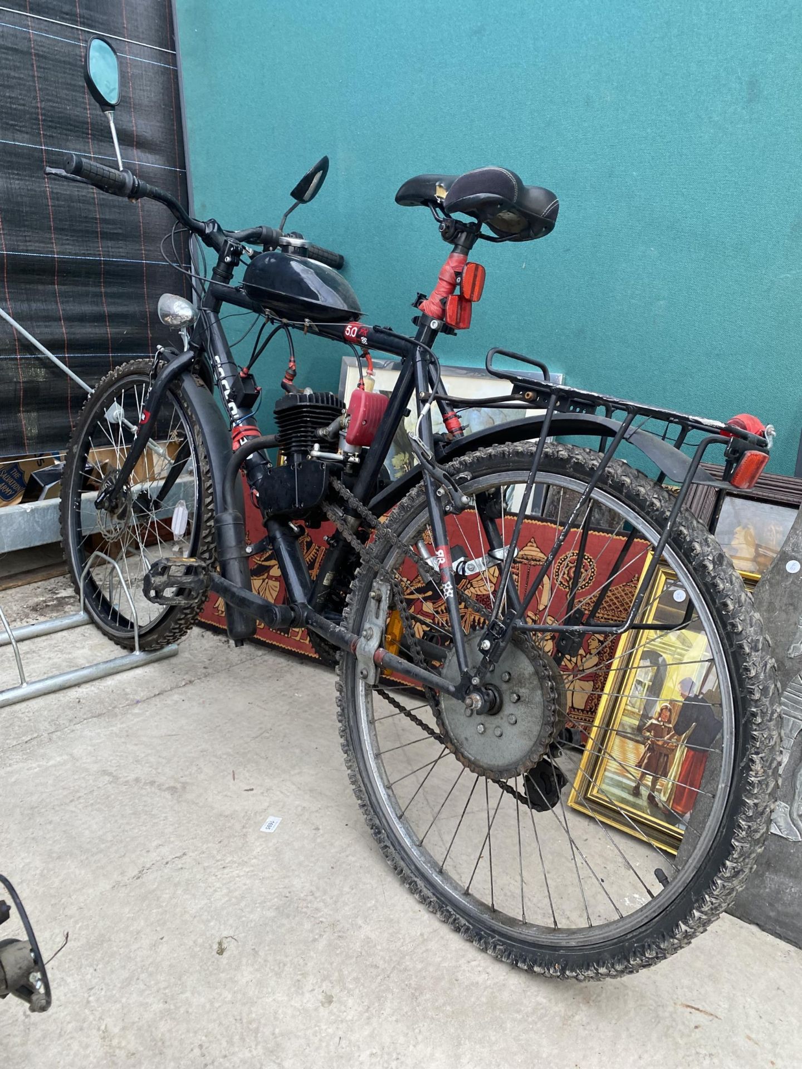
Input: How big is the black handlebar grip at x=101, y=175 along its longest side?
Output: roughly 0.1 metres
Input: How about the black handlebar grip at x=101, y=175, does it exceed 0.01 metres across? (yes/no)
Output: yes
